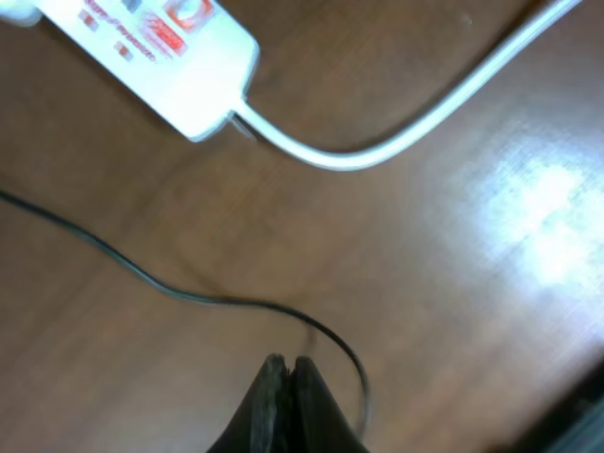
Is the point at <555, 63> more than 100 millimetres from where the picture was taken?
yes
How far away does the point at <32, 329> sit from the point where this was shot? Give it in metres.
Estimated at 0.268 metres.
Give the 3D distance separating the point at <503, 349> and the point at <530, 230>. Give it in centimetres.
I'd say 9.0 centimetres.
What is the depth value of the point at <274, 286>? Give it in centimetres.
Depth: 27.7 centimetres.
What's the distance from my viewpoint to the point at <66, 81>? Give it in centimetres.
Maybe 23.9 centimetres.
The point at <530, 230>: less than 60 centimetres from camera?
yes
